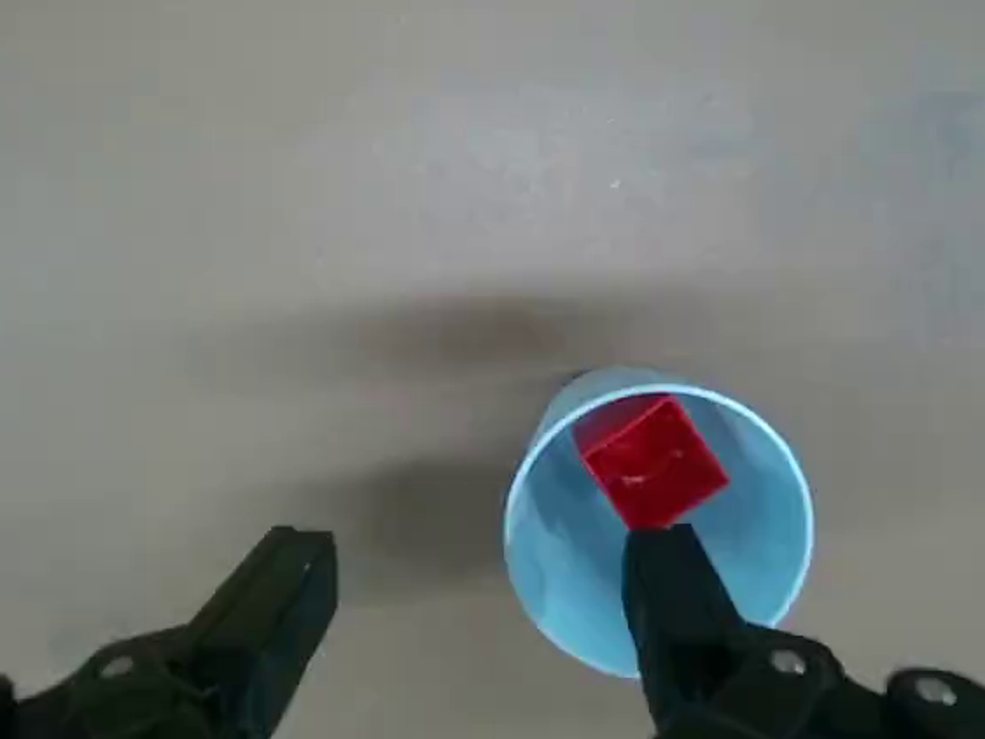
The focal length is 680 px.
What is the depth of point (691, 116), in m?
0.233
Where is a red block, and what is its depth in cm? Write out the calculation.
Position in the image: (655, 459)
Endpoints: (603, 487), (692, 426)
Apparent size = sqrt((692 - 603)**2 + (487 - 426)**2) = 108 px
Real size ~ 3.0 cm
Depth = focal length * real size / apparent size = 680 * 3.0 / 108 = 18.9 cm
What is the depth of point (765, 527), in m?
0.183
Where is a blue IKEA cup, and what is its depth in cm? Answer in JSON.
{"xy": [747, 513], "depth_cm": 19.1}
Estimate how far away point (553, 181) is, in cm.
23.6
